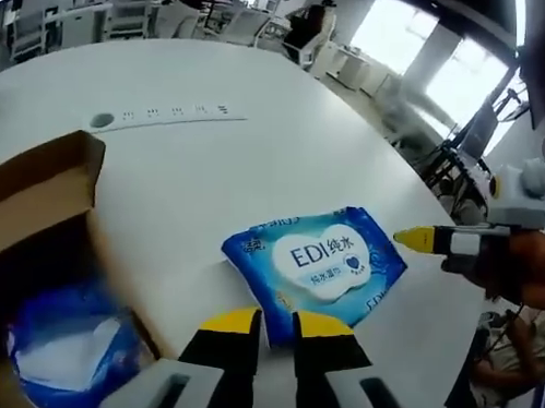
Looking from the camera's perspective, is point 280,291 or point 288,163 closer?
point 280,291

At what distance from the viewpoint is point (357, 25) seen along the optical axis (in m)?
3.281

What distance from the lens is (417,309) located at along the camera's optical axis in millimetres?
250

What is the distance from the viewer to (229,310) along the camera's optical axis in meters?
0.183

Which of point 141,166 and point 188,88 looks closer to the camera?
point 141,166

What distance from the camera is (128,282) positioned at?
162 millimetres

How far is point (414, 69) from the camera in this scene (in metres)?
2.924

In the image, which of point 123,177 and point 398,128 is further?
point 398,128

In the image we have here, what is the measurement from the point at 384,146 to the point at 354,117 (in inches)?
5.15

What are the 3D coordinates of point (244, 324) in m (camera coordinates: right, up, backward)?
(-0.013, -0.053, -0.091)

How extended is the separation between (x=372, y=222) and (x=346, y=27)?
4855 millimetres

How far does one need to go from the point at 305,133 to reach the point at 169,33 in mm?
2410

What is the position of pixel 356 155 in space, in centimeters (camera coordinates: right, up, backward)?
(17.7, 10.2, -45.5)

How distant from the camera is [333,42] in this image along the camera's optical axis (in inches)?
110.71

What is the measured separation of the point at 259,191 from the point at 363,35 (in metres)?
4.862

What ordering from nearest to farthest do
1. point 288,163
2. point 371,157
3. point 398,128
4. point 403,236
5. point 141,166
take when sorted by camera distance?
point 403,236 < point 141,166 < point 288,163 < point 371,157 < point 398,128

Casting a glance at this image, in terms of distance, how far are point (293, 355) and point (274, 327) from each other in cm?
5.8

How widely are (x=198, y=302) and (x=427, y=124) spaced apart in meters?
2.002

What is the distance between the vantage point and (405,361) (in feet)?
0.632

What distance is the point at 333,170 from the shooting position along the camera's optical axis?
1.242ft

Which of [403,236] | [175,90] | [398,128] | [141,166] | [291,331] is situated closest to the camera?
[291,331]

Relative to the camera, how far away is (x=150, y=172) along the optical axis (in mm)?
242

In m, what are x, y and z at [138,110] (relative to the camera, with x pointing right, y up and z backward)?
(-0.218, 0.150, -0.304)
